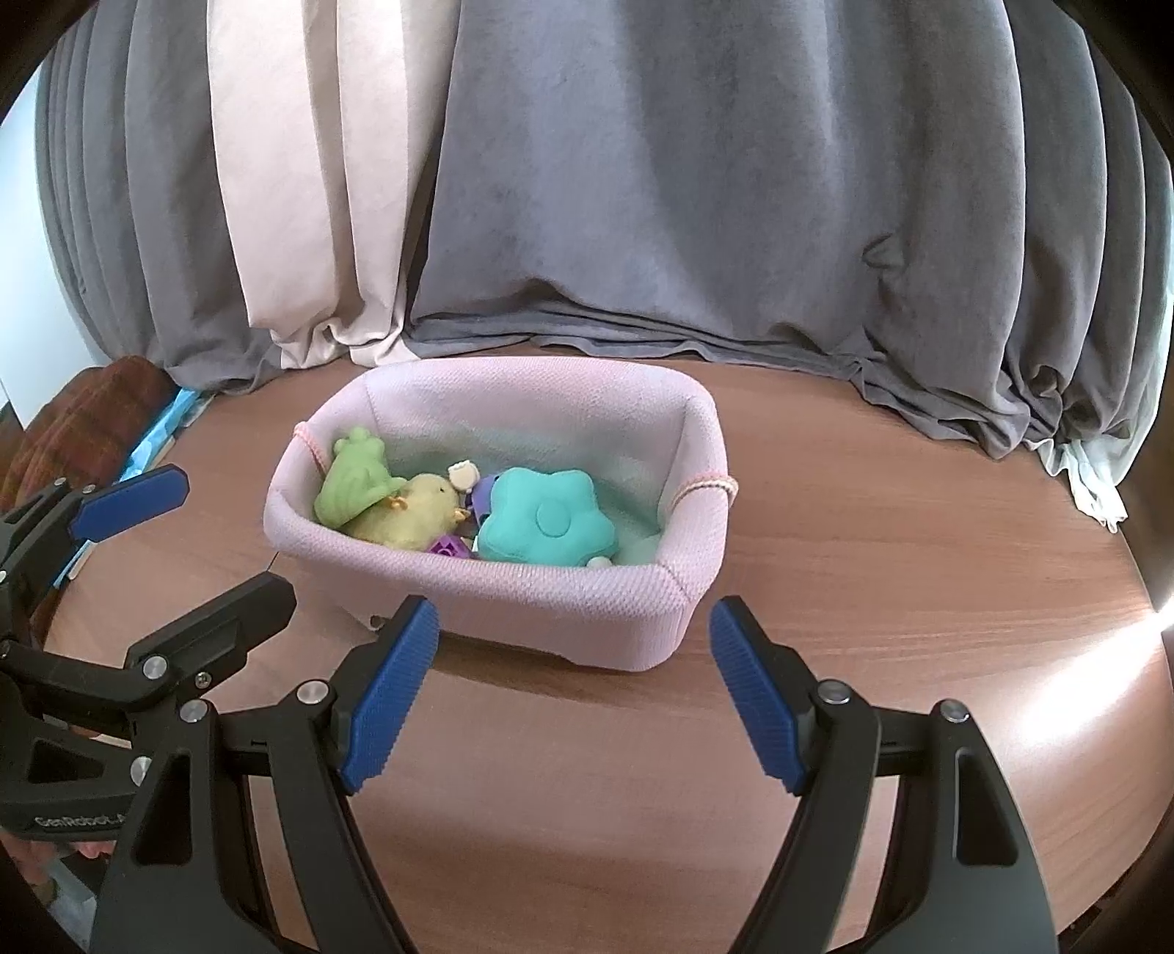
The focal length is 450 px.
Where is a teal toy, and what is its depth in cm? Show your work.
Position in the image: (548, 518)
Endpoints: (490, 515), (610, 519)
Apparent size = √((610 - 490)² + (519 - 515)²) = 120 px
Real size ≈ 6.7 cm
Distance = focal length × real size / apparent size = 450 × 6.7 / 120 = 25.1 cm
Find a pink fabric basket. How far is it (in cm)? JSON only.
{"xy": [642, 428], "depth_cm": 24.1}
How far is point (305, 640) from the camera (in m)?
0.253
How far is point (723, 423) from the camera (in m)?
0.394
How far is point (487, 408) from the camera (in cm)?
26.9
